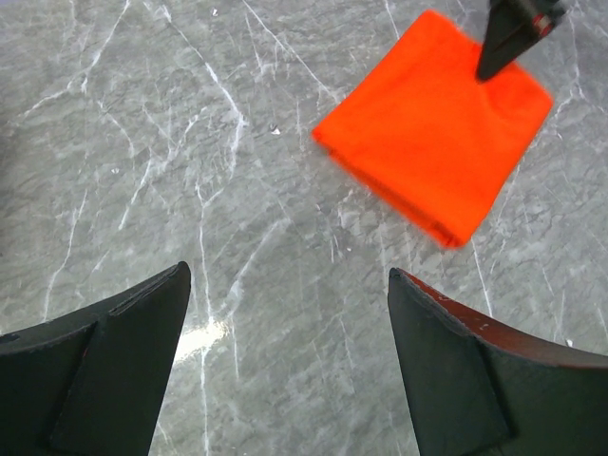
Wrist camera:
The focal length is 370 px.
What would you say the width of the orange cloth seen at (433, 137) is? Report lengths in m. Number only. 0.203
